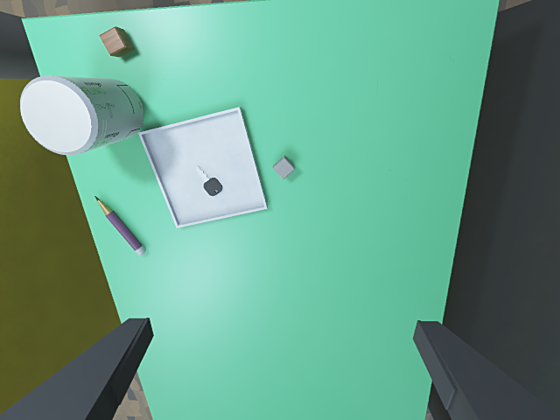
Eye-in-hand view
Operator: Lateral offset, tool tip to the block near (x=116, y=42)?
Robot: left by 0.190 metres
Operator: How big is the sideways gap from the hand to the can near (x=80, y=112), and which way?
Robot: left by 0.194 metres
Operator: Which side of the fingers is the surface at (x=193, y=66) on, and how far over?
Robot: left by 0.111 metres
Operator: So if I just push forward from here, do I pass within 0.01 metres of the block near (x=283, y=167)?
Robot: nope
Operator: How far ahead of the fingertips is the key near (x=210, y=183), measured along the gripper's pointing direction?
Robot: 0.303 metres
Operator: For alignment with the can near (x=80, y=112), how much vertical motion in the tool frame does the gripper need?
Robot: up by 0.055 metres
Operator: Is the robot's tool lined up with the tray near (x=216, y=158), allowing 0.04 metres of error?
Robot: nope
